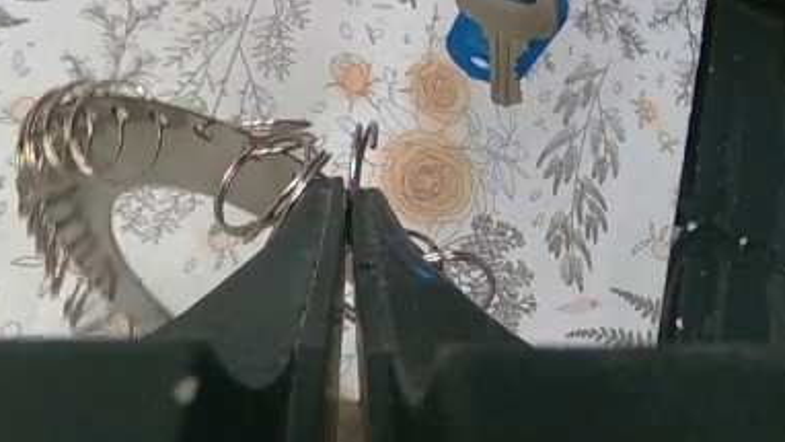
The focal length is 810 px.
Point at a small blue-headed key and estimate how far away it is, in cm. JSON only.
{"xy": [502, 33], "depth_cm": 18.5}
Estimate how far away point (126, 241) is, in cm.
30.3
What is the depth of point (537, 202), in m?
0.339
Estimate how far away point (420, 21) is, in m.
0.366
